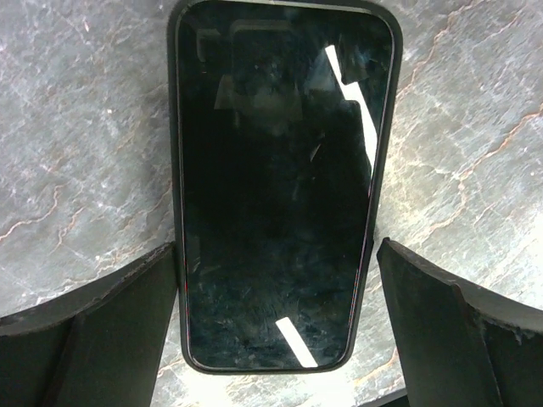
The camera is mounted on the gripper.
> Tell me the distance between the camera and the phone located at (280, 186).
13.2 cm
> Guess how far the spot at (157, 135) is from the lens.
13.6 cm
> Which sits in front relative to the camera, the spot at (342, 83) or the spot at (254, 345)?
the spot at (342, 83)
